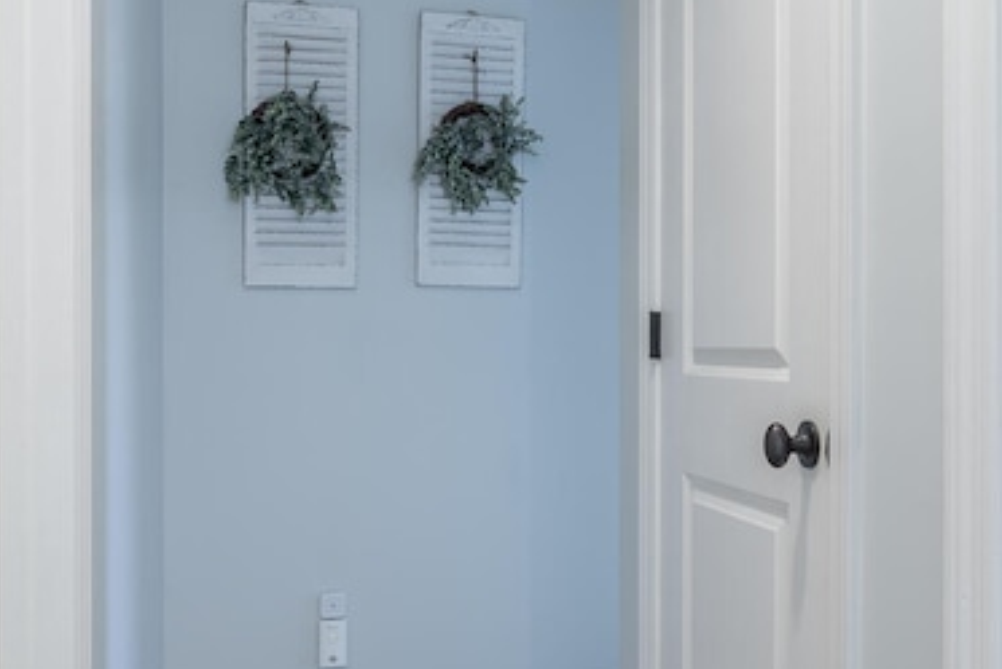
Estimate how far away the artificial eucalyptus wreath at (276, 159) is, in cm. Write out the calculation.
Edges: (289, 86), (289, 212)
Actual size ~ 29.8 cm
Size in pixels = 212 - 86 = 126 px
Focal length ~ 1320 px
Depth = focal length * actual size / size in pixels = 1320 * 29.8 / 126 = 312.2 cm
